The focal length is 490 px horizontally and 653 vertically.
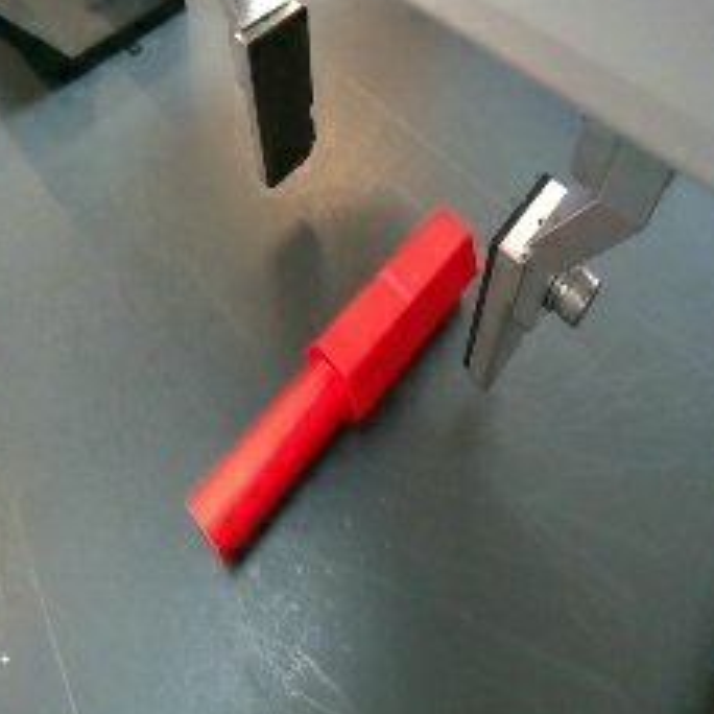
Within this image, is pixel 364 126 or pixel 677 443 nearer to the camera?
pixel 677 443

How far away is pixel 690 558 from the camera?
13.2cm

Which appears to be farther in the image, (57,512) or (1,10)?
(1,10)

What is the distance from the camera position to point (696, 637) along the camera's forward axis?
0.124m

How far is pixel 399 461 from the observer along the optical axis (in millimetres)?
141

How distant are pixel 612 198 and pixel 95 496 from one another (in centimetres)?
13.8

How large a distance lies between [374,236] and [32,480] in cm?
12.1

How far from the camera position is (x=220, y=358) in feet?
0.504

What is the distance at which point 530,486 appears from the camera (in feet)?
0.456

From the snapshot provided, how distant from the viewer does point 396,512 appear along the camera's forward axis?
0.135 meters

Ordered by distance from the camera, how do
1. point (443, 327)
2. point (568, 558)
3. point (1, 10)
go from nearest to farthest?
point (568, 558), point (443, 327), point (1, 10)

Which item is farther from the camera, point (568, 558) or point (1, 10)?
point (1, 10)

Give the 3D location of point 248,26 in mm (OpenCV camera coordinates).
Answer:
(-33, -76, 147)

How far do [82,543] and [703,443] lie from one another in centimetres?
17.8

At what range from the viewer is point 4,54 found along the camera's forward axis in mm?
214

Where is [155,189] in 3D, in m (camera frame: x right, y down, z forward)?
(-0.076, -0.048, 0.182)

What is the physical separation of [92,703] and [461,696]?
0.289ft

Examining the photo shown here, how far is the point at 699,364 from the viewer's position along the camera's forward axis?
0.156 meters

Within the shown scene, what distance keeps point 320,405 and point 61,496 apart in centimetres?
7.6

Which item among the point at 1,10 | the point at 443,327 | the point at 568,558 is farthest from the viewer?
the point at 1,10

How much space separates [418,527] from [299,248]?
0.083 m

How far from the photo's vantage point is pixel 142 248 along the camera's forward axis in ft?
0.560

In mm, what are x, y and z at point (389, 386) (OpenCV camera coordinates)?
(10, 7, 151)
